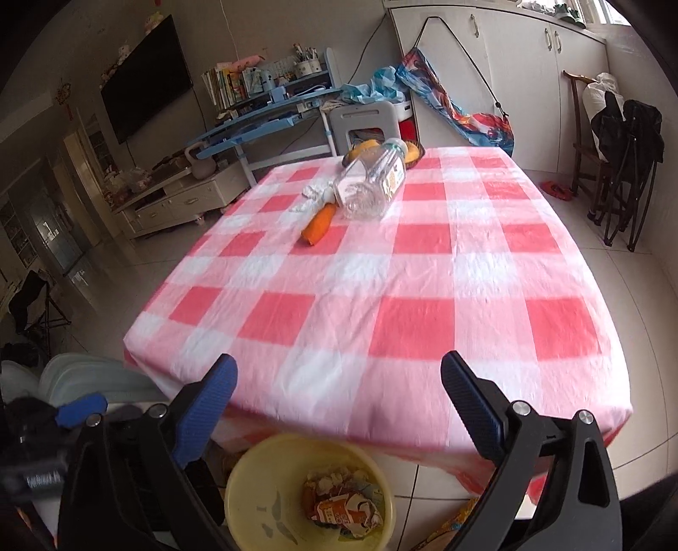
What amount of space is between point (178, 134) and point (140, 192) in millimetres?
598

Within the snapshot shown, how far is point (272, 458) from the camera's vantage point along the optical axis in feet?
1.005

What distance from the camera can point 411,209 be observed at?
0.935ft

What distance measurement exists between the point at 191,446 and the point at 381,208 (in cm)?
26.8

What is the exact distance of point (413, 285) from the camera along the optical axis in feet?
0.653

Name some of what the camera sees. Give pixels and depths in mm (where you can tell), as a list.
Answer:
- bin (271, 508)
- bottle (373, 182): 253 mm

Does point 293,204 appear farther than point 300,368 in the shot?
Yes

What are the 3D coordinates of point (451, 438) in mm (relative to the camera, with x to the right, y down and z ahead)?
(59, 80, 111)

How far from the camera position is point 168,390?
26.5 cm

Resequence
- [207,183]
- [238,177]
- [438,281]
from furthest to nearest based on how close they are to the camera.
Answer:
[238,177] → [207,183] → [438,281]

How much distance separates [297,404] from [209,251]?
266mm

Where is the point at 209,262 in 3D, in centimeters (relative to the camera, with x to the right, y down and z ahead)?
(-16.8, -2.9, 30.7)

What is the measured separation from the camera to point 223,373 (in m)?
0.095

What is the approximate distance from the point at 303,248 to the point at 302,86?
1336 mm

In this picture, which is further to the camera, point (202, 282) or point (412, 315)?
point (202, 282)

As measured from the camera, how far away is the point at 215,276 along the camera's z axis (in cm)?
28.1

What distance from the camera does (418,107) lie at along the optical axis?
95.1cm

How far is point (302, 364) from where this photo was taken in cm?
17.0
